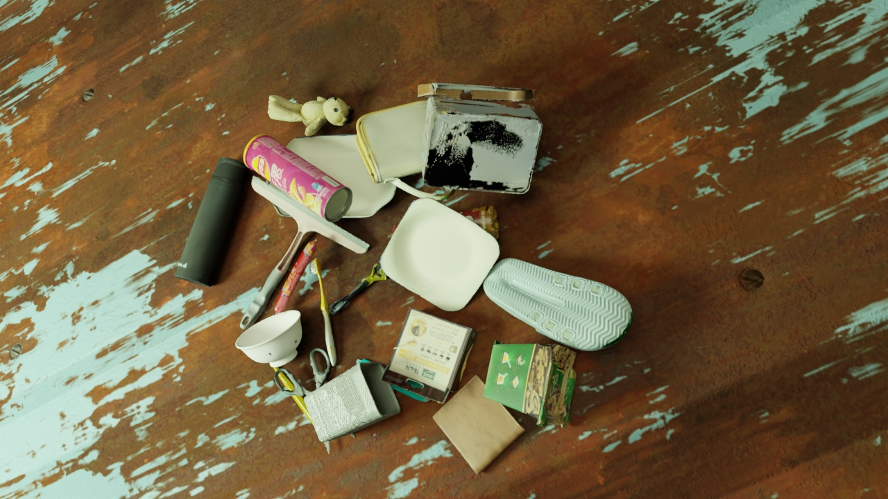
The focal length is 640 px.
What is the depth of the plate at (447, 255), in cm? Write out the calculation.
Opposite edges: (395, 228), (483, 282)
Real size parallel to the image plane ≈ 16.7 cm
Apparent size = √((483 − 395)² + (282 − 228)²) = 103 px
Distance from the camera = focal length × real size / apparent size = 640 × 16.7 / 103 = 103.8 cm
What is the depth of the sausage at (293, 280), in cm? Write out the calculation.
Opposite edges: (314, 239), (275, 314)
Real size parallel to the image plane ≈ 14.9 cm
Apparent size = √((314 − 275)² + (314 − 239)²) = 85 px
Distance from the camera = focal length × real size / apparent size = 640 × 14.9 / 85 = 112.2 cm
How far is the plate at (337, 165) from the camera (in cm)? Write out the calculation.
Opposite edges: (311, 136), (374, 214)
Real size parallel to the image plane ≈ 18.5 cm
Apparent size = √((374 − 311)² + (214 − 136)²) = 100 px
Distance from the camera = focal length × real size / apparent size = 640 × 18.5 / 100 = 118.4 cm
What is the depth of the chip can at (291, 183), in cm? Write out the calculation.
Opposite edges: (246, 144), (347, 210)
Real size parallel to the image plane ≈ 21.3 cm
Apparent size = √((347 − 246)² + (210 − 144)²) = 121 px
Distance from the camera = focal length × real size / apparent size = 640 × 21.3 / 121 = 112.7 cm
